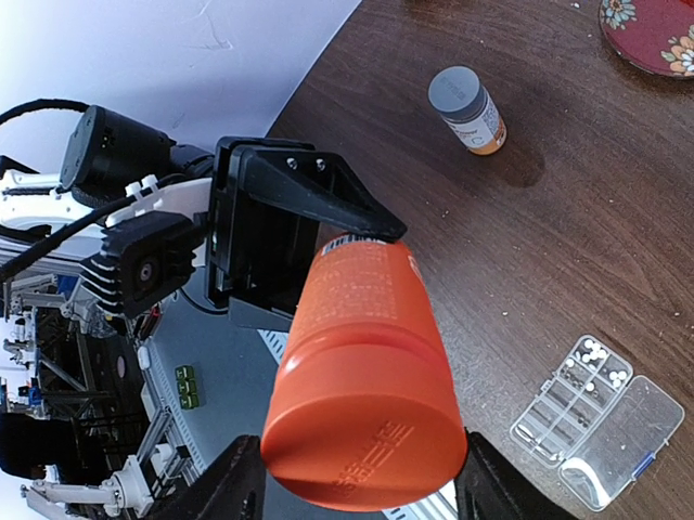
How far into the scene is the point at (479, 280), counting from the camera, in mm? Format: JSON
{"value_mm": 379}
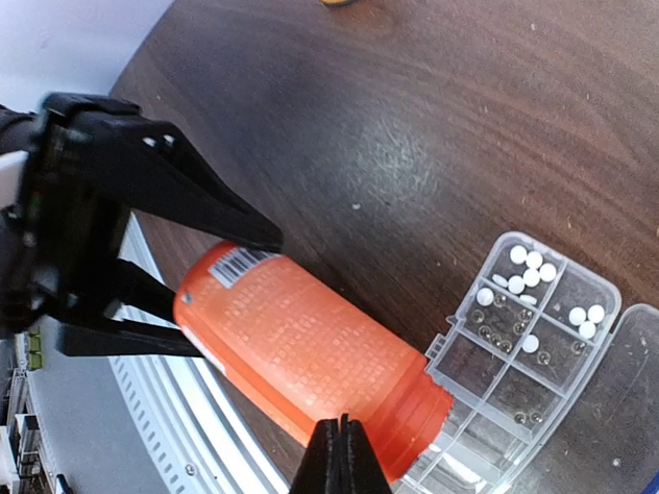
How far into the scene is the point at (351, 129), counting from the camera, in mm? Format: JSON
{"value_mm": 214}
